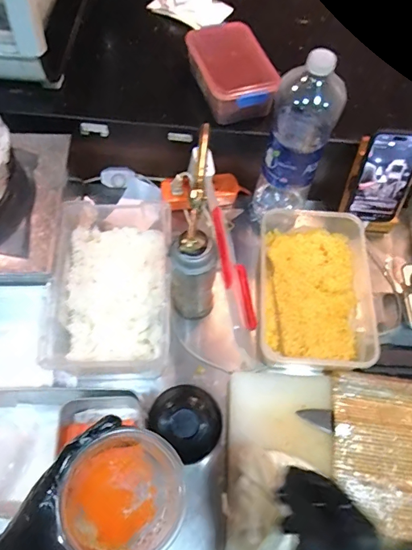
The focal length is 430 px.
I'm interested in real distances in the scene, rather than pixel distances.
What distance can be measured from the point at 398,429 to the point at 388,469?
5.4 cm

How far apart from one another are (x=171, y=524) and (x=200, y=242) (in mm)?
301

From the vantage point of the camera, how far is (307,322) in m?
0.657

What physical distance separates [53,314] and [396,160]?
1.789 feet

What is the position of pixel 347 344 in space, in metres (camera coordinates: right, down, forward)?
(0.209, 0.103, 0.635)

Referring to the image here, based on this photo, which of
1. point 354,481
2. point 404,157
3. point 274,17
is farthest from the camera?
point 274,17

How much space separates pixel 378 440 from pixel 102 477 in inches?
14.78

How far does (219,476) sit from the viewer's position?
588 millimetres

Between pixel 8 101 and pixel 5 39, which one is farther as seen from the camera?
pixel 8 101

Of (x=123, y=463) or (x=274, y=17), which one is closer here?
(x=123, y=463)

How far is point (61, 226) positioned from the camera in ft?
2.027

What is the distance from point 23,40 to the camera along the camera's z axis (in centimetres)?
55.8

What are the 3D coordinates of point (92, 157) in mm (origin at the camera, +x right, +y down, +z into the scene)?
(-199, -205, 751)

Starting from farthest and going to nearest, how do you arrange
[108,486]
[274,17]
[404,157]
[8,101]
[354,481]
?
[274,17]
[8,101]
[404,157]
[354,481]
[108,486]

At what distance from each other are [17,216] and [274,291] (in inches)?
15.49

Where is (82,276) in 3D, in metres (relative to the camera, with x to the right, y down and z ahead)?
(-0.185, 0.003, 0.643)

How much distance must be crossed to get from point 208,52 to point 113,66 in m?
0.333

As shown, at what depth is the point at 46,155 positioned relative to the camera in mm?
629

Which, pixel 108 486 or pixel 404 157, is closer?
pixel 108 486

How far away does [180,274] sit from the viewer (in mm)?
591

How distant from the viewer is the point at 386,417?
0.591 meters

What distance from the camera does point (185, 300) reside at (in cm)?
63.1

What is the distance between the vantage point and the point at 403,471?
56.4 cm
